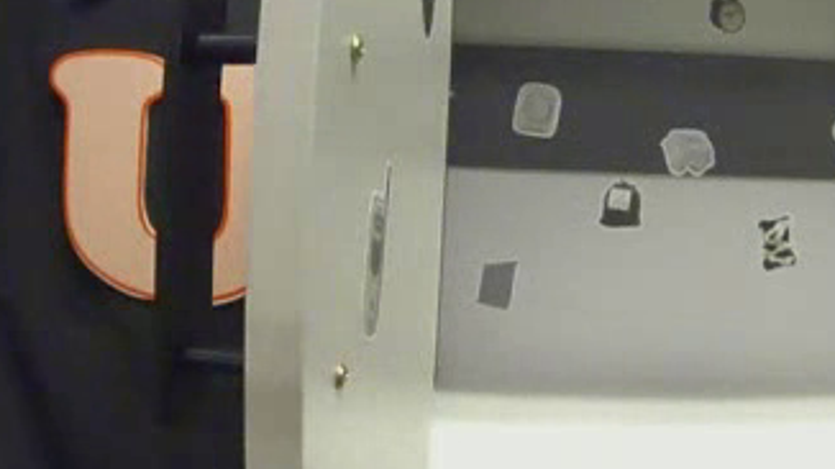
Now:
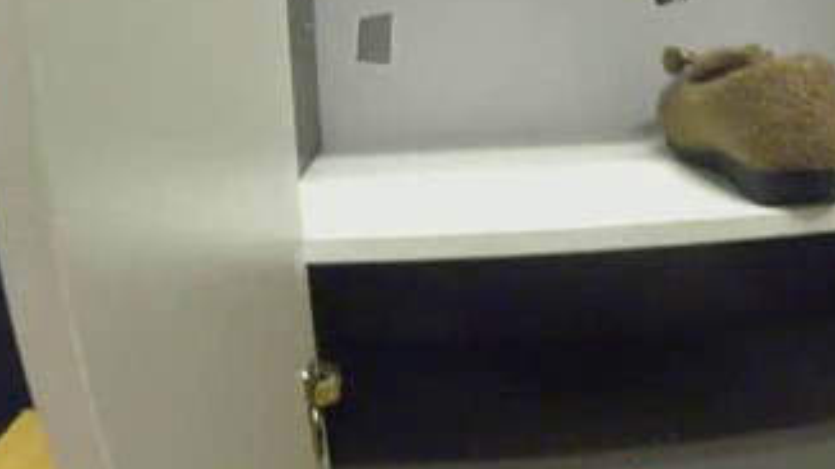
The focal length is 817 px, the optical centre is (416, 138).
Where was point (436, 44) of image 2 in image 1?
[555, 295]
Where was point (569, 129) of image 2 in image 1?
[670, 385]
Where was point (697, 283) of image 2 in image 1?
out of view
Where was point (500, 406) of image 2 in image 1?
out of view
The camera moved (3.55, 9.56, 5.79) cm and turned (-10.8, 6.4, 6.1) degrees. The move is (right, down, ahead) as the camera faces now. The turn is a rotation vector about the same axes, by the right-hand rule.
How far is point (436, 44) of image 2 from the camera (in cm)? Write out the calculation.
In image 1: (555, 295)
Lens distortion: too large to triangulate
Depth by eye ≈ 69.4 cm
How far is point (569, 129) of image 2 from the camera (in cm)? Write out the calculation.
In image 1: (670, 385)
Lens distortion: too large to triangulate
Depth by eye ≈ 70.8 cm
